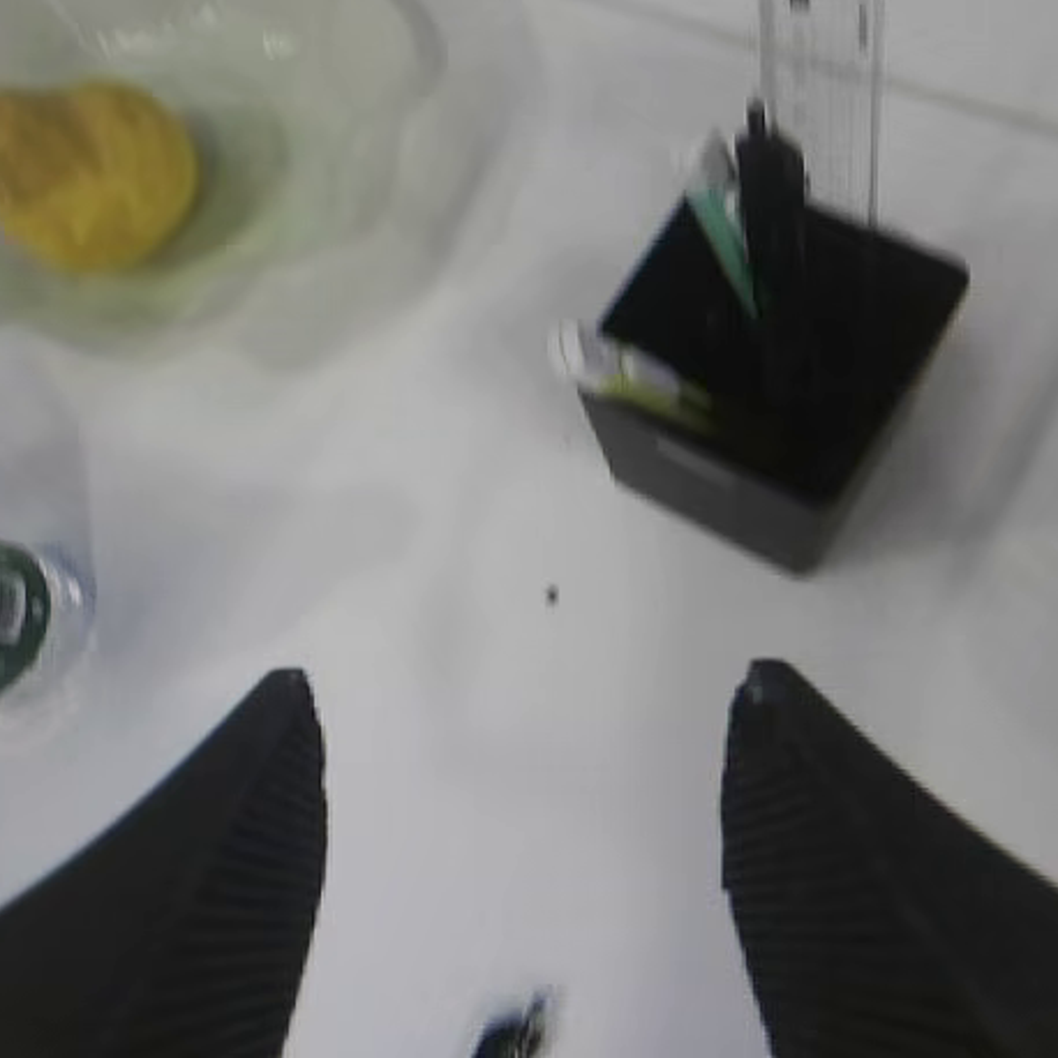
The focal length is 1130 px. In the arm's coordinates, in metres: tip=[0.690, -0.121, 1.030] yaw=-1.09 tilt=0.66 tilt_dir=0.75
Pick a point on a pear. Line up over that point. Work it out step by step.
Pear: at (75, 169)
Spot straight below the gripper: (662, 693)
Offset right in the picture ≈ -0.194 m
Offset up in the picture ≈ 0.181 m
Picture right, in the arm's axes = (cos(yaw), sin(yaw)) = (cos(-1.09), sin(-1.09)) = (0.462, -0.887)
Picture up, in the arm's axes = (-sin(yaw), cos(yaw)) = (0.887, 0.462)
Move = offset right · picture right + offset up · picture up = -0.194 · (0.462, -0.887) + 0.181 · (0.887, 0.462) = (0.071, 0.256) m
Goal = tip + move = (0.690, -0.121) + (0.071, 0.256) = (0.761, 0.135) m
Distance to move = √(0.071² + 0.256²) = 0.266 m
Lined up before moving (within 0.02 m)? 0.266 ≥ 0.02, so no
